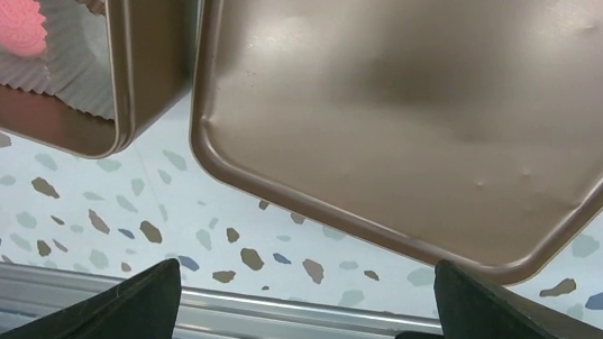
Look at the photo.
Suppose the photo is turned upside down. Does the pink cookie at [3, 8] end up nearer the bottom than the lid at [440, 99]? Yes
If this photo were printed as a transparency, would the pink cookie at [3, 8] appear on the left or right when viewed face-down? Right
If someone named the wrong side of the lid at [440, 99] for the pink cookie at [3, 8] from the camera's view, which side would a correction say: left or right? Left
